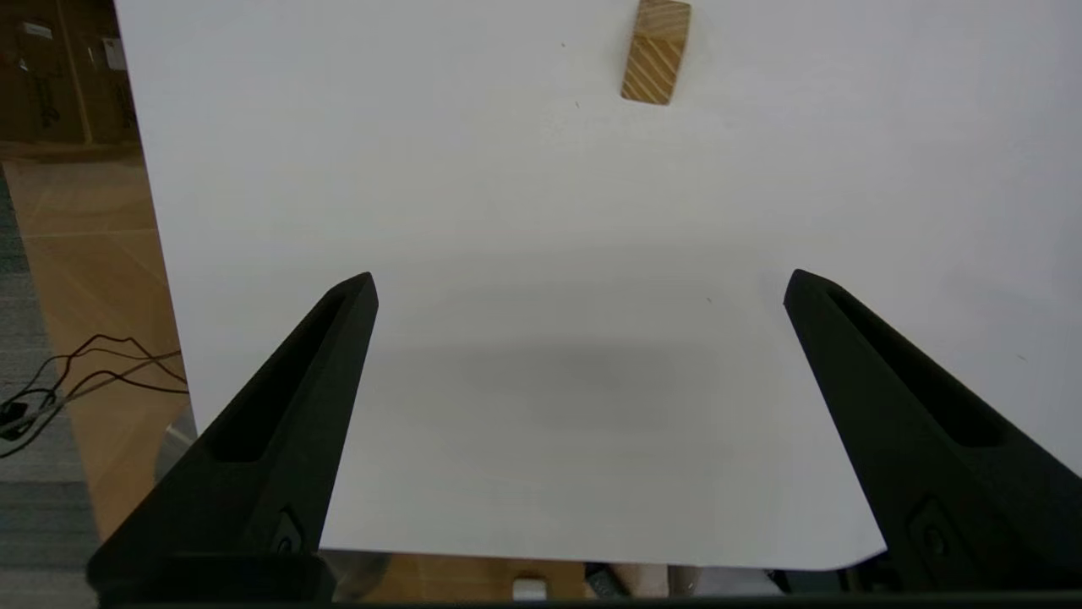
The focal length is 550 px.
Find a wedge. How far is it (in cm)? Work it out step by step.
Position in the image: (657, 52)
Edge pixels: (630, 45), (682, 56)
Size in pixels = sqrt((682 - 630)^2 + (56 - 45)^2) = 53 px
True size: about 2.5 cm
Depth = focal length * true size / size in pixels = 550 * 2.5 / 53 = 25.9 cm
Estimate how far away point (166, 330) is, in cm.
117.1
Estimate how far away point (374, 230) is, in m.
0.307
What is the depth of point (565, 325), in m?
0.306
